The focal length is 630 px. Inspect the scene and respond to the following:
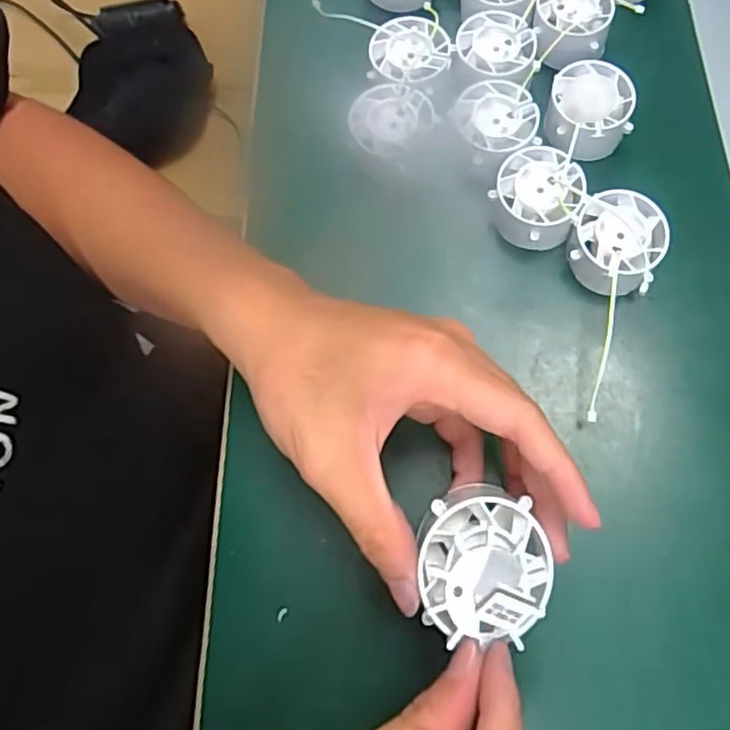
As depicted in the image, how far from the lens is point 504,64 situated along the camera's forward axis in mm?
338

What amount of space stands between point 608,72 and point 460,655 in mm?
304

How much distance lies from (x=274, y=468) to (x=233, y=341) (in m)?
0.092

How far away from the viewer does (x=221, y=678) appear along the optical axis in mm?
324

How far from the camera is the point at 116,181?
1.096 feet

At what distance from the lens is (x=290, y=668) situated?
0.328m

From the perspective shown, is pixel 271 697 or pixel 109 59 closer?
pixel 271 697

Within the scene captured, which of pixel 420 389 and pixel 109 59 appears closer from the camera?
pixel 420 389

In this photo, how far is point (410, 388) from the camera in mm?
238

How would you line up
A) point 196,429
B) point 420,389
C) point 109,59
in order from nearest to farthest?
point 420,389 < point 196,429 < point 109,59

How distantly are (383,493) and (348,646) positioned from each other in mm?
117

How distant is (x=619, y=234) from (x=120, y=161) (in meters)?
0.268

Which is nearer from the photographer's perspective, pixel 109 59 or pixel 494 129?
pixel 494 129

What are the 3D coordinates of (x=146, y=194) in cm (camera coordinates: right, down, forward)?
(-10.5, -8.9, 33.0)

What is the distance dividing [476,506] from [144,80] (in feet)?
2.512

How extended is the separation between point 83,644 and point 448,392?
0.182 metres

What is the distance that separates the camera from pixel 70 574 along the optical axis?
29.8cm

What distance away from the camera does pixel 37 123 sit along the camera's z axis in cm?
34.6

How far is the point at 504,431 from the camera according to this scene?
9.15 inches

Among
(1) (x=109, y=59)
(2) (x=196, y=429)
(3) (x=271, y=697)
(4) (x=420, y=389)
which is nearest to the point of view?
(4) (x=420, y=389)

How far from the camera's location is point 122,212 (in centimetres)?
31.9

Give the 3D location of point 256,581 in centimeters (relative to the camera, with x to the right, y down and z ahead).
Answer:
(-4.4, 9.5, 33.6)

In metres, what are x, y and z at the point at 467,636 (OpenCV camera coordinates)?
(0.039, 0.089, 0.235)
